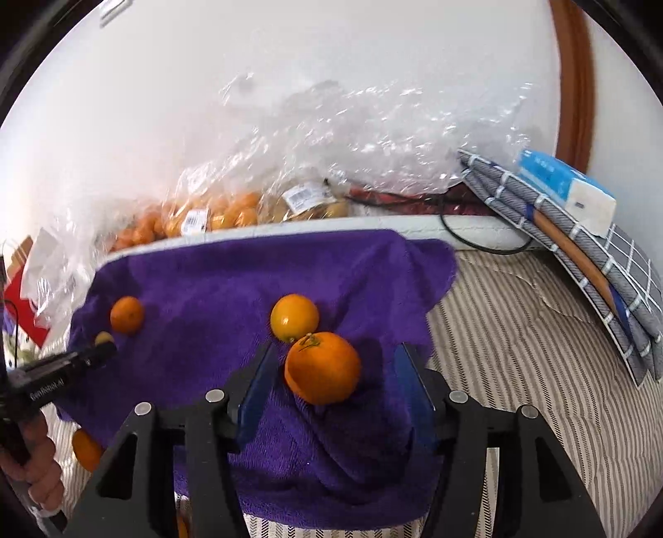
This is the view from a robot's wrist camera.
[request] Which lies at the greater depth: the smaller yellow-orange fruit at column 294, row 317 or the stemmed orange at column 323, row 368? Answer in a sentence.
[reply] Between the smaller yellow-orange fruit at column 294, row 317 and the stemmed orange at column 323, row 368, the more distant from the lens is the smaller yellow-orange fruit.
[request] I'd like the distance from the camera to pixel column 413, row 114. Answer in mm. Answer in a sentence.
[reply] In camera coordinates, pixel column 413, row 114 has a depth of 259 millimetres.
[request] Can you tell how far pixel column 328, row 265 is from the camera? Answer in mm. Answer in a sentence.
[reply] Relative to the camera, pixel column 328, row 265 sits at a depth of 217 millimetres.
[request] Pixel column 400, row 187 — depth? Answer in mm. Answer in a sentence.
[reply] In this image, the depth of pixel column 400, row 187 is roughly 241 millimetres.
[request] depth of pixel column 519, row 255
Answer in mm. Answer in a sentence.
[reply] The photo places pixel column 519, row 255 at a depth of 226 millimetres.
[request] Given pixel column 329, row 429 and pixel column 127, row 235, return the one closer to the camera. Answer in a sentence.
[reply] Looking at pixel column 329, row 429 and pixel column 127, row 235, the camera sits closer to pixel column 329, row 429.
